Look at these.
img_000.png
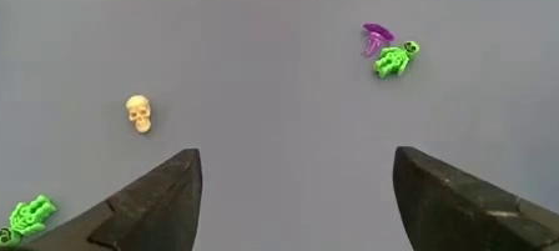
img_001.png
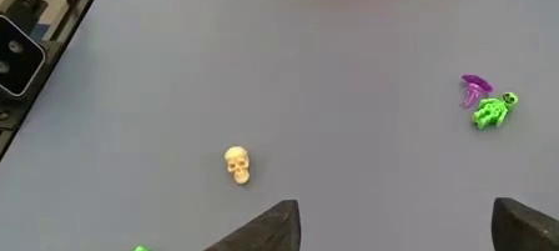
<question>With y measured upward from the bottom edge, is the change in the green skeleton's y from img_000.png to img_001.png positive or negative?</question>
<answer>negative</answer>
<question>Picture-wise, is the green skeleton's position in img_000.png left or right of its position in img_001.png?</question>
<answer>left</answer>
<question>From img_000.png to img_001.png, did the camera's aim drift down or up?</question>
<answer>up</answer>
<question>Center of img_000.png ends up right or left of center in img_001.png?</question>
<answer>right</answer>
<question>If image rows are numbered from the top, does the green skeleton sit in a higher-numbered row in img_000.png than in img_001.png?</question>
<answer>no</answer>
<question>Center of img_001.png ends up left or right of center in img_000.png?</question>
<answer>left</answer>
